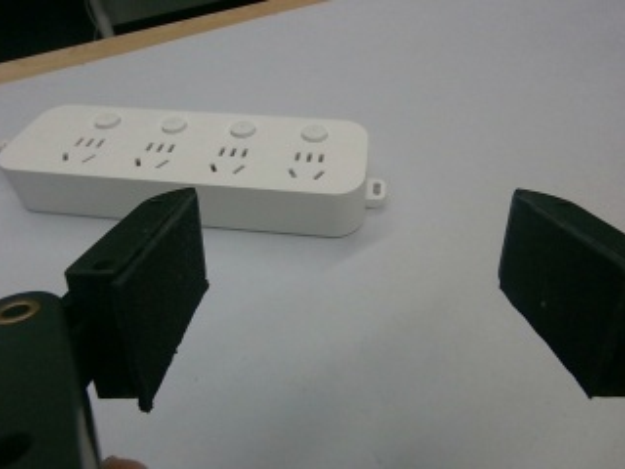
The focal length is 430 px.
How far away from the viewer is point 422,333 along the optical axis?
0.190 m

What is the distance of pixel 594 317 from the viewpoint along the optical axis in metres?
0.077

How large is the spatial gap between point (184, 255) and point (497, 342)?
0.488ft

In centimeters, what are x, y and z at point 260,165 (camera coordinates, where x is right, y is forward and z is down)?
(-2.8, 23.0, -3.7)

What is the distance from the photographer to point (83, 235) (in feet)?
0.782

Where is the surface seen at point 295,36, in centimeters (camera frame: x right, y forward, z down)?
(-1.7, 43.0, -20.1)

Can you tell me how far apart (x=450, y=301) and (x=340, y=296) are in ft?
0.172

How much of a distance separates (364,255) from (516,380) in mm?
92

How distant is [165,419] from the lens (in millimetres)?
169

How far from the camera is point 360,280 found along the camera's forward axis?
213mm

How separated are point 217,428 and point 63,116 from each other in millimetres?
213

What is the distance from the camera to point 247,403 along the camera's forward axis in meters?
0.172

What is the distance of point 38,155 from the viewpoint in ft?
0.773

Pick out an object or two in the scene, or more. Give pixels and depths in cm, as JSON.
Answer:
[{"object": "strip", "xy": [188, 169], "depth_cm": 22.9}]

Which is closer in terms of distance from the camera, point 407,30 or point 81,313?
point 81,313

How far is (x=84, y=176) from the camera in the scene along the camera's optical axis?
0.738 feet

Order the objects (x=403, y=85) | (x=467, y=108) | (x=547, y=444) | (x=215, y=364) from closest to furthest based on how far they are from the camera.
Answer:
(x=547, y=444), (x=215, y=364), (x=467, y=108), (x=403, y=85)

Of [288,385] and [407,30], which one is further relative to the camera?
[407,30]
